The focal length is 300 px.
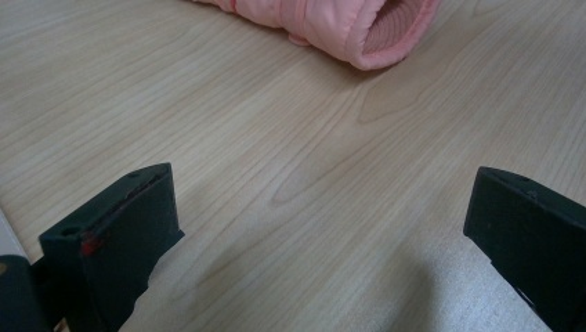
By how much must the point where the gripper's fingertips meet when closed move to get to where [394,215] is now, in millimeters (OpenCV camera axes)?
(30, 13, 4)

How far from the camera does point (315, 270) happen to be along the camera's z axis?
10.6cm

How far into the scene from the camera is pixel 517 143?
0.14 meters

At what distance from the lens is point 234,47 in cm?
18.2

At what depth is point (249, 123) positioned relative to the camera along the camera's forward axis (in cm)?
14.6

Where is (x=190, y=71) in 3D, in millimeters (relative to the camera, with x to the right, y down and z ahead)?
(-58, -54, 170)

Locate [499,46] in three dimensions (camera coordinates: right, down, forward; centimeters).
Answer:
(12.4, -7.1, 17.7)

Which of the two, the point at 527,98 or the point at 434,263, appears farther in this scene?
the point at 527,98

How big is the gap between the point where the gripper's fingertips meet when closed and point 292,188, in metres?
0.02

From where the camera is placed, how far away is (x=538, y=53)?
0.17m

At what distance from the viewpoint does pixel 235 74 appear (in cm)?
16.8

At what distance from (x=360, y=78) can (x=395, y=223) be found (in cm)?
8.5

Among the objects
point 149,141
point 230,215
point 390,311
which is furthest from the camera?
point 149,141

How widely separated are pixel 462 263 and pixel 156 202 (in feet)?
0.34

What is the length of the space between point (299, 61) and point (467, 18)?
12.0 cm

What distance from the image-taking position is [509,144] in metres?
0.14

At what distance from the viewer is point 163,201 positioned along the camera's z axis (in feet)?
0.26

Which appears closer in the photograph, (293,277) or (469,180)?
(293,277)

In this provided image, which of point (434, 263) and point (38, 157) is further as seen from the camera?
point (38, 157)

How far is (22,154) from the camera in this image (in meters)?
0.14

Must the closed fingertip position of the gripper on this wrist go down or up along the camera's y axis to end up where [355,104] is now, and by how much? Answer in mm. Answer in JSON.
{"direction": "up", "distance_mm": 38}

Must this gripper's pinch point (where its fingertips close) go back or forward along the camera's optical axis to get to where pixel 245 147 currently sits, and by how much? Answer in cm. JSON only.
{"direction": "forward", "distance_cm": 2.5}

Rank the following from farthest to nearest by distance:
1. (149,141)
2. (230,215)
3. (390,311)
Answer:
1. (149,141)
2. (230,215)
3. (390,311)

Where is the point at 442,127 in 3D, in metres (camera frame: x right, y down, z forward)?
(0.072, -0.018, 0.142)

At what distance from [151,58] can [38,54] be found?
0.07 meters

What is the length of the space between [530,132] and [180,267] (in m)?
0.16
